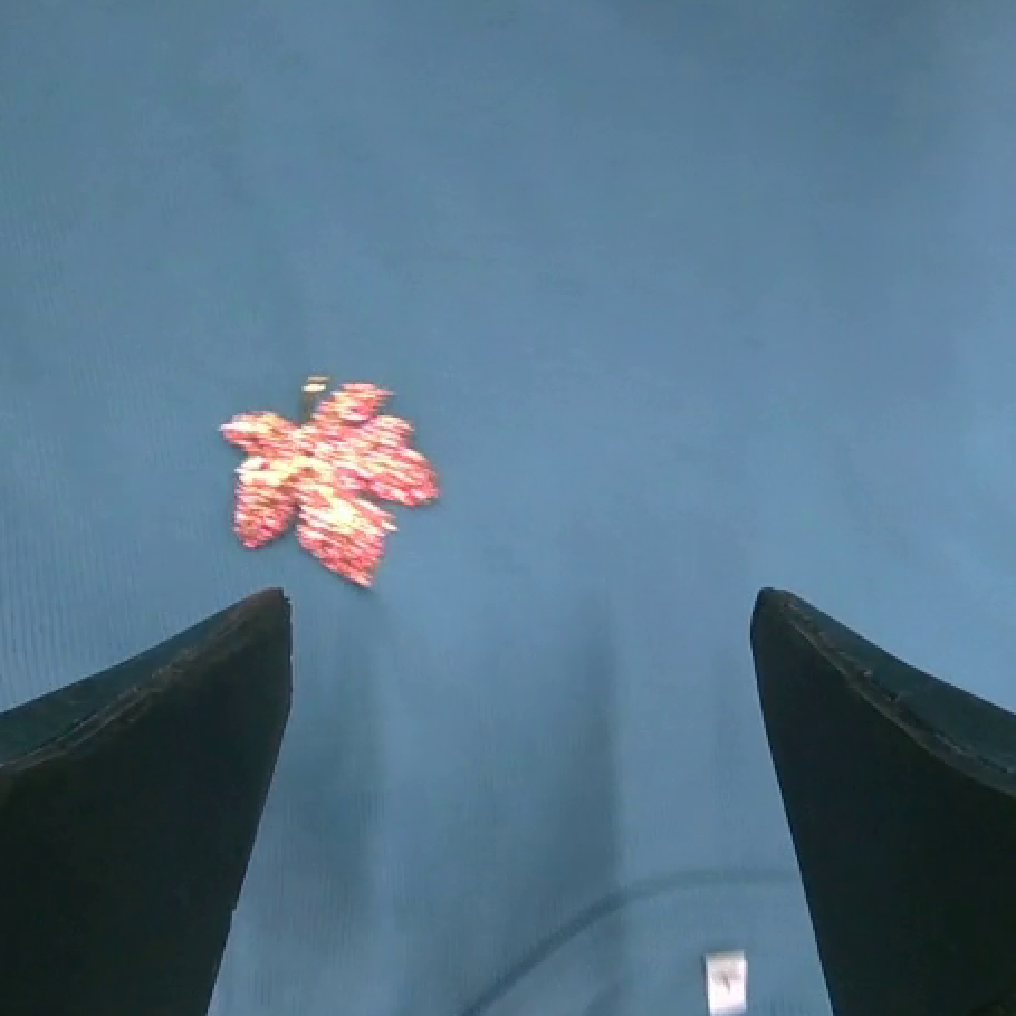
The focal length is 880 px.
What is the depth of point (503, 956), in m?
0.218
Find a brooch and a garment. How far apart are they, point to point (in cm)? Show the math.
Brooch: at (313, 472), depth ≈ 19.3 cm
Garment: at (804, 280), depth ≈ 21.9 cm
Gap across the image ≈ 12.6 cm
Depth gap = 21.9 − 19.3 = 2.6 cm
Total distance = √(gap across the image² + depth gap²) = √(12.6² + 2.6²) = 12.9 cm
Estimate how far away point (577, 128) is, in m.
0.200
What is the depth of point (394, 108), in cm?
18.7
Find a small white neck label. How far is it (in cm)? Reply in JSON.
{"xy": [724, 972], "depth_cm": 23.4}
